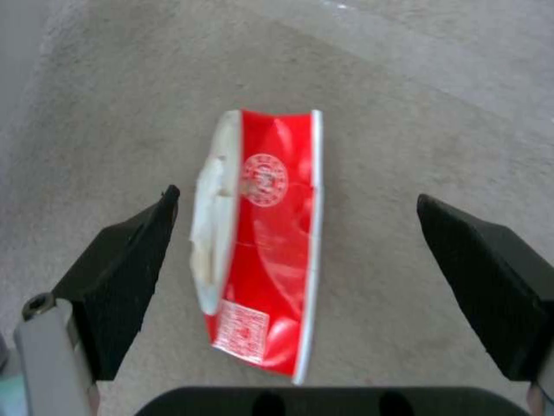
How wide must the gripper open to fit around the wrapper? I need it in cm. 9.8 cm
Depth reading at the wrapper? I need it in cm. 21.5 cm
